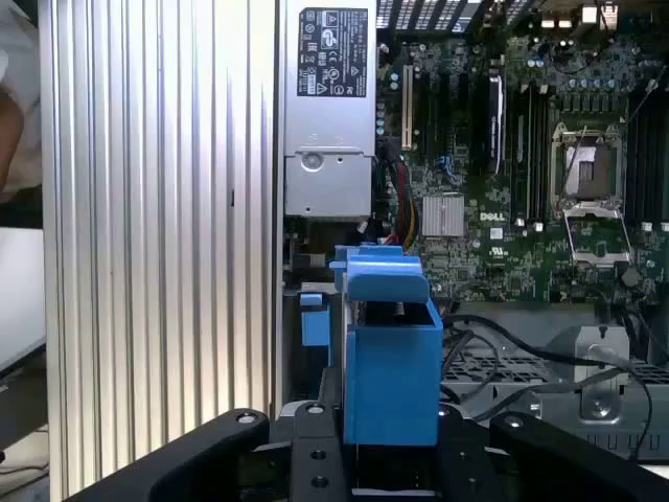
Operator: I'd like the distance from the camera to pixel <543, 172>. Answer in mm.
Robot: about 436 millimeters
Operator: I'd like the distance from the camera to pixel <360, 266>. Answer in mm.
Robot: about 101 millimeters
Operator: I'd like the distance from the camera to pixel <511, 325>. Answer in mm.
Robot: about 466 millimeters
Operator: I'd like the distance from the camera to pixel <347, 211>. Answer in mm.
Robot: about 301 millimeters
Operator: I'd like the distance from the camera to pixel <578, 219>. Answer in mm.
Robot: about 447 millimeters
